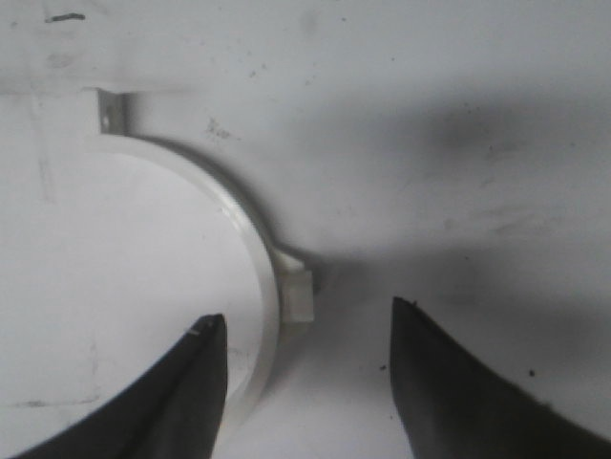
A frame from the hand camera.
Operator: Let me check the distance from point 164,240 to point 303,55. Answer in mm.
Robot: 87 mm
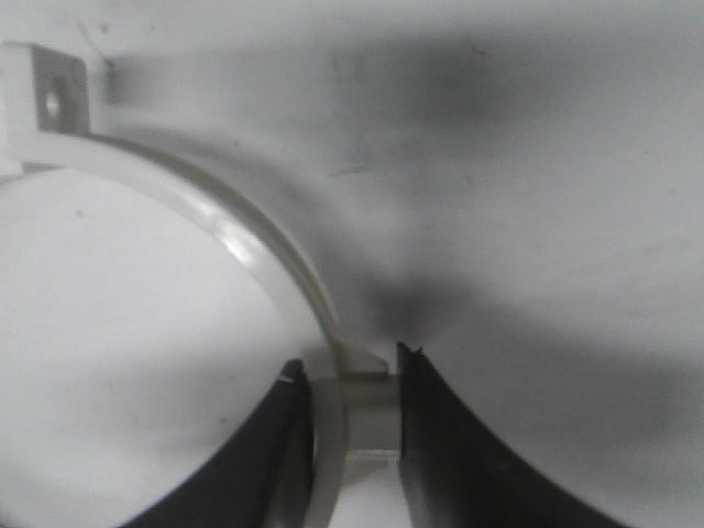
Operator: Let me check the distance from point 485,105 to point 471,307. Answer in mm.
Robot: 49 mm
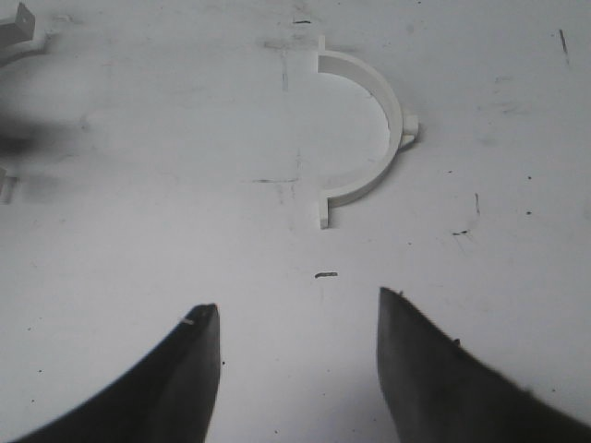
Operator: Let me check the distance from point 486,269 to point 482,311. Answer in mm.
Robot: 28 mm
